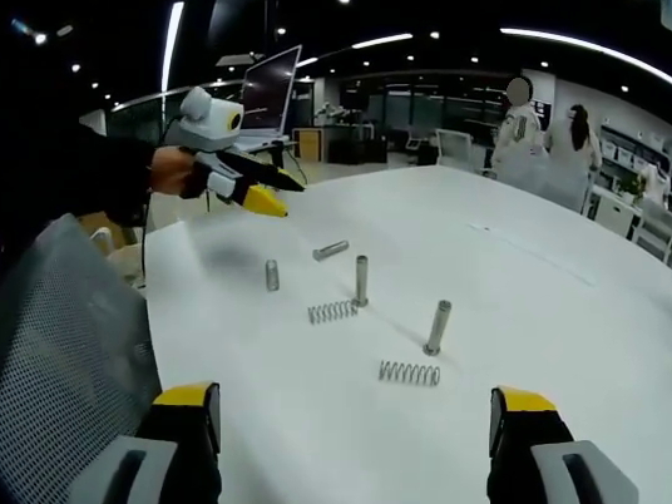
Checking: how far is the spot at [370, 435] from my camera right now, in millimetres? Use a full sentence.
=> Measured from the camera, the spot at [370, 435] is 160 millimetres away.
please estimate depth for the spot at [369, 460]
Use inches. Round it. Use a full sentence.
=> In camera coordinates, the spot at [369, 460] has a depth of 6 inches.
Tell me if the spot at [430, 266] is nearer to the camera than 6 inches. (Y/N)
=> N
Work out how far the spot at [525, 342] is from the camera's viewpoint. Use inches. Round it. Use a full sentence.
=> In this image, the depth of the spot at [525, 342] is roughly 9 inches.
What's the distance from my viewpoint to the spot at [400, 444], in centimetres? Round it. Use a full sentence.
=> The distance between the lens and the spot at [400, 444] is 15 centimetres.
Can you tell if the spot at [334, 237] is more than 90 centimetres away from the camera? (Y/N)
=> N
